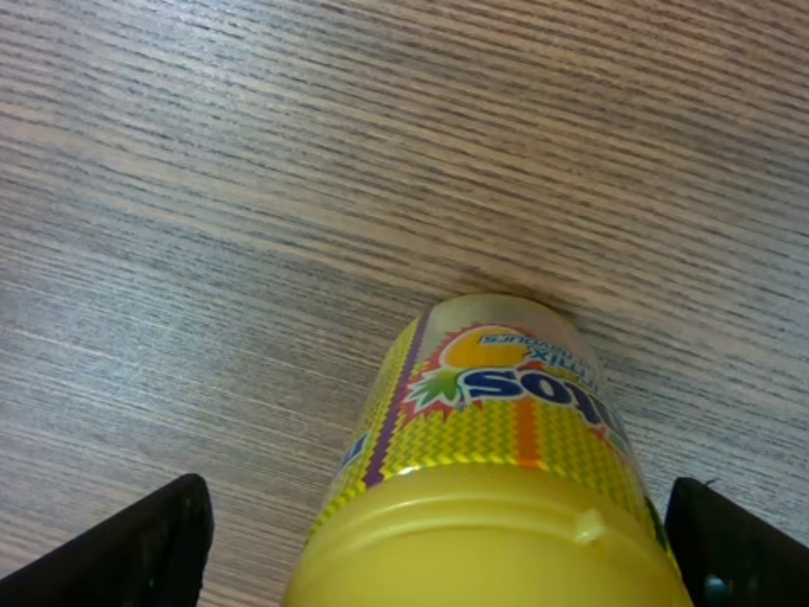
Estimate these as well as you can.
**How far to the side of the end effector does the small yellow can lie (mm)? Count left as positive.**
-6

